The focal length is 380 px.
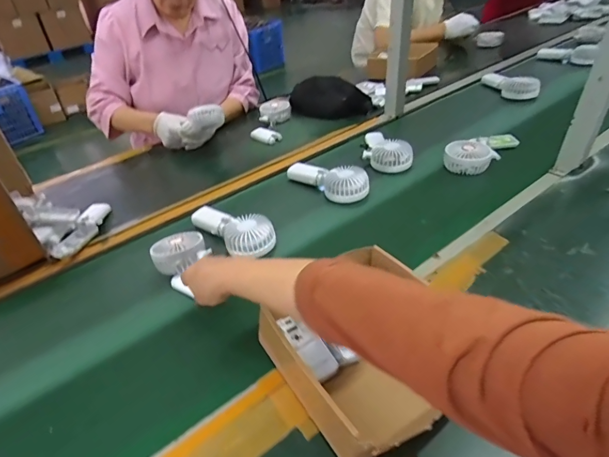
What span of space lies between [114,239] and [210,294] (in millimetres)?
361

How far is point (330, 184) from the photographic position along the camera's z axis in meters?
0.764

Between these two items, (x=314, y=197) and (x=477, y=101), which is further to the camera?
(x=477, y=101)

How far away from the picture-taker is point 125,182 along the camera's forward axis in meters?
1.050

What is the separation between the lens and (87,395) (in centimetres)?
57.8

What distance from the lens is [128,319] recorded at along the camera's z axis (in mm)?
648

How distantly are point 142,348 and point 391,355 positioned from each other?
50.2cm

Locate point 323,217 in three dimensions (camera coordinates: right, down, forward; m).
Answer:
(0.036, -0.022, 0.792)

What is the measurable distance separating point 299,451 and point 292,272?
0.191 meters

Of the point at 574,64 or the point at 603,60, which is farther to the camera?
the point at 574,64

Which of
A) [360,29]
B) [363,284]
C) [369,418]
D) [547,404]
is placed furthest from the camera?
[360,29]

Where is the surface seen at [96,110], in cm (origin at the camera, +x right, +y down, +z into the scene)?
(-58.0, -32.8, 102.4)

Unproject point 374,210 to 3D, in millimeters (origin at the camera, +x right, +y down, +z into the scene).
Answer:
(137, -36, 785)

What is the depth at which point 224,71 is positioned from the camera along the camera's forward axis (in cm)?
112.4

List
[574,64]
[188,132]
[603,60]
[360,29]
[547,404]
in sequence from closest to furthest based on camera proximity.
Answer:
[547,404] → [603,60] → [188,132] → [574,64] → [360,29]

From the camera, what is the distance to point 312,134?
3.403 feet

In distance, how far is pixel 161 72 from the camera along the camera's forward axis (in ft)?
3.439

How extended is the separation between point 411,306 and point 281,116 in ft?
2.977

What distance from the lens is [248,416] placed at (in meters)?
0.428

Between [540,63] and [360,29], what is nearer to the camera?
[540,63]

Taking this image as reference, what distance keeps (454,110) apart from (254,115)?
1.993 ft

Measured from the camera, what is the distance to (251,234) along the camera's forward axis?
2.099 feet

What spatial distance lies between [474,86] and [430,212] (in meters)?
0.551
